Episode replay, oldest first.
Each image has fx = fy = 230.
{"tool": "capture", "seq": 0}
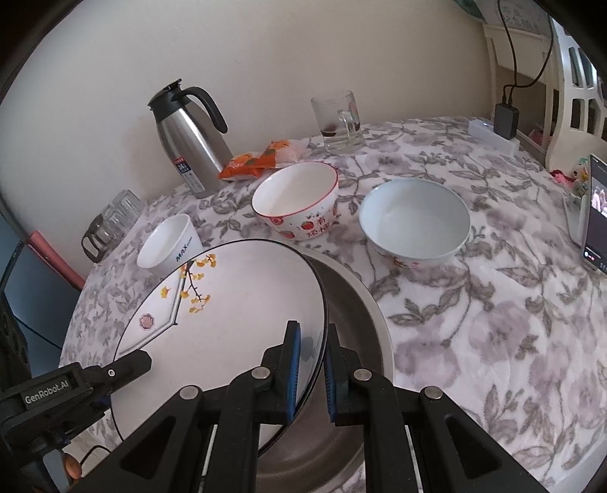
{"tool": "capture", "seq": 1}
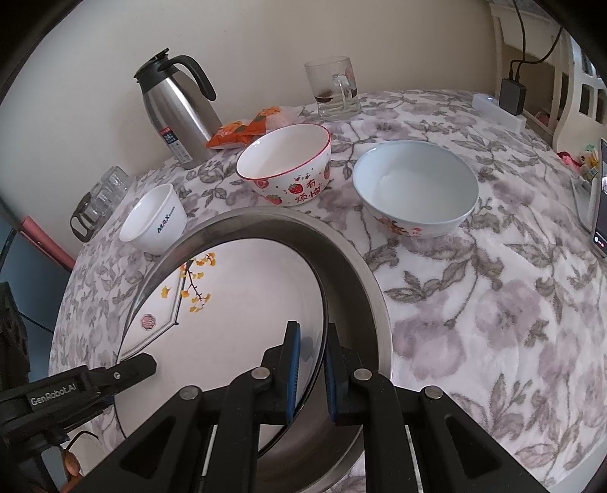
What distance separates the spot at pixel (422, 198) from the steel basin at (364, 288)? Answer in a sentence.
I'd say 13.4 cm.
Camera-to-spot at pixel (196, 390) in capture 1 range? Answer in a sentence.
It's about 6.5 cm away.
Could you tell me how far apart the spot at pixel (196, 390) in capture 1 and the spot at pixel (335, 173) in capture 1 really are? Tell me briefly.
Looks like 27.8 cm.
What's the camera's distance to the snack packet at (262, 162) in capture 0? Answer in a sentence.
I'd estimate 42.1 cm.
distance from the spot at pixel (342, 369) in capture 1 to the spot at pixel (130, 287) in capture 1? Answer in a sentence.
I get 37.6 cm.
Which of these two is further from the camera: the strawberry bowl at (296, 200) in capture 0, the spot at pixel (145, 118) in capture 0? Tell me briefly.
Farther: the spot at pixel (145, 118) in capture 0
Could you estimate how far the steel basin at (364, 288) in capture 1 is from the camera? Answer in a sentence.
It's 13.0 cm away.
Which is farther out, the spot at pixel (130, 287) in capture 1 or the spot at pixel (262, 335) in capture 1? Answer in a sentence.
That would be the spot at pixel (130, 287) in capture 1.
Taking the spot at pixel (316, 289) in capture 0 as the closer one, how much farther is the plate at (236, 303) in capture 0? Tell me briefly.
4.3 cm, approximately.
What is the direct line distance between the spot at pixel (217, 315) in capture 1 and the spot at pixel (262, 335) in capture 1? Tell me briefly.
Just about 4.8 cm.
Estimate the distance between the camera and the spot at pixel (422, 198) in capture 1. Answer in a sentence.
That's 20.2 cm.
